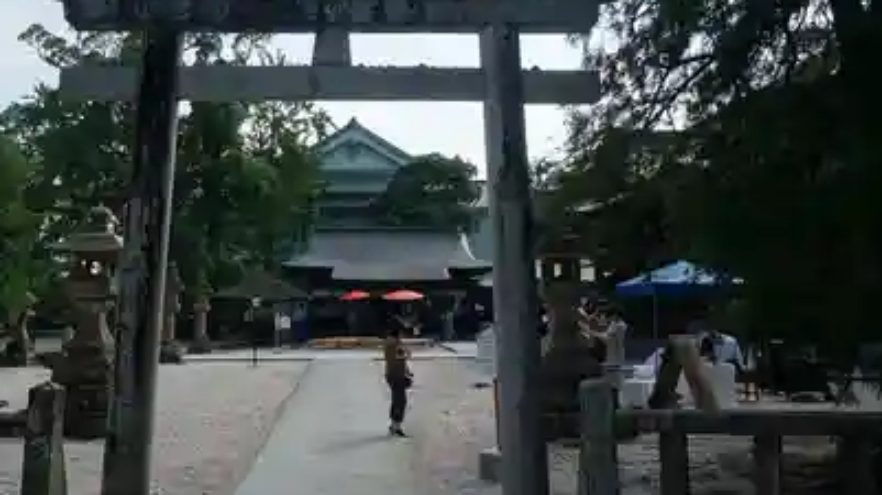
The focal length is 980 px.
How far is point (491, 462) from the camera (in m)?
10.301
